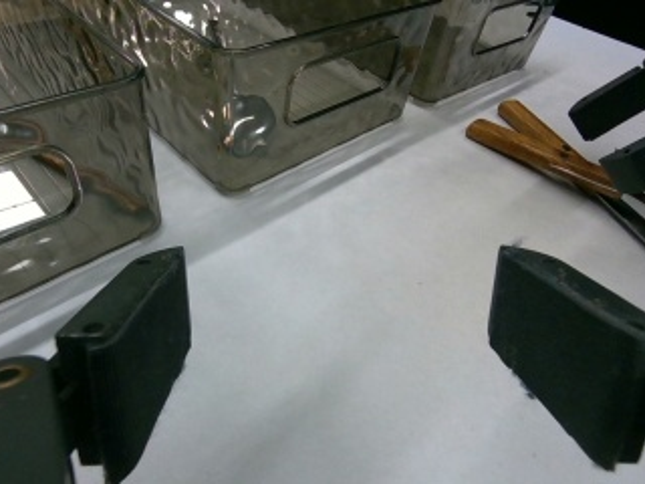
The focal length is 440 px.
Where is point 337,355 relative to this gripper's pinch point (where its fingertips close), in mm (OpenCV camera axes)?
(1, 37, 58)

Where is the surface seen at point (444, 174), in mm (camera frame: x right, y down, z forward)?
(73, -41, 267)

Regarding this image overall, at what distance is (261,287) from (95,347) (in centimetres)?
12.8

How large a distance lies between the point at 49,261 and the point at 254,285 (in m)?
0.082

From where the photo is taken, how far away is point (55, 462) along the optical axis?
4.6 centimetres

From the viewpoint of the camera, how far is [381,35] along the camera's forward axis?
0.228m

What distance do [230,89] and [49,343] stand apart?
0.122 m

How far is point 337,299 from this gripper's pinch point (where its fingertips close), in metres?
0.079

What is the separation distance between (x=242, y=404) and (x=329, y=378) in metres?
0.033

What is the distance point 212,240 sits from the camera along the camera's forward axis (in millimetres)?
203

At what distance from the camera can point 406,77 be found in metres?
0.274

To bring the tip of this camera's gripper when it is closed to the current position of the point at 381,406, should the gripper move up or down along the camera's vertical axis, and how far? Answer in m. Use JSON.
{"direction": "down", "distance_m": 0.052}

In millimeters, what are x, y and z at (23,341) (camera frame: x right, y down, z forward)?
(-110, 37, 156)

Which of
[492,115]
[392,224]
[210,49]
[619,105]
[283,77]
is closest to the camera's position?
[210,49]

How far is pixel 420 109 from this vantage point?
317 mm

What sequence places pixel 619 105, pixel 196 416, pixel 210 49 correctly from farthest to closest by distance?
pixel 619 105 → pixel 210 49 → pixel 196 416

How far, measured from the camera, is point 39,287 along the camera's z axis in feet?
0.565

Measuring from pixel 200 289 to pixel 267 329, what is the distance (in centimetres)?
3.4

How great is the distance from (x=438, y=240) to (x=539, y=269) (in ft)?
0.458

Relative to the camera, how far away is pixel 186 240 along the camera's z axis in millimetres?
201

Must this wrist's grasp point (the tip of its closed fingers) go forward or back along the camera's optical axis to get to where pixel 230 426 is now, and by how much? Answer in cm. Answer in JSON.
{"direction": "forward", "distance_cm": 3.3}

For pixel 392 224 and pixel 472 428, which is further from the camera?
pixel 392 224

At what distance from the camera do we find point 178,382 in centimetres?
15.5

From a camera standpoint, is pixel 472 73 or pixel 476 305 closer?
pixel 476 305

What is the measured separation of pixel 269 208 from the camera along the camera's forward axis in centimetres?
22.4

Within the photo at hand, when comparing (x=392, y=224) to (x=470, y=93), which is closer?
(x=392, y=224)

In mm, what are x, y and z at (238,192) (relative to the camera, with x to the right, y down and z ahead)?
(-44, -26, 229)
